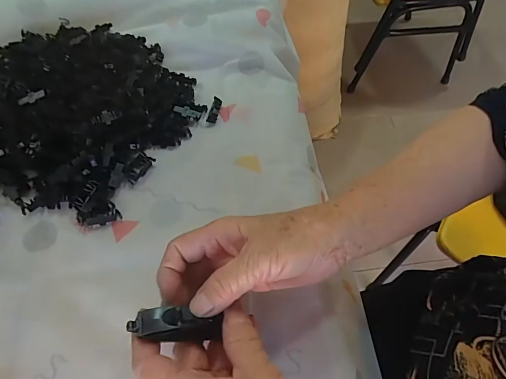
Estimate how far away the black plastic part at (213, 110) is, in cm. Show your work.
Opposite edges: (218, 97), (210, 123)
Real size ≈ 3.2 cm
Apparent size = √((218 − 210)² + (123 − 97)²) = 27 px
Focal length ≈ 370 px
Depth = focal length × real size / apparent size = 370 × 3.2 / 27 = 43.9 cm
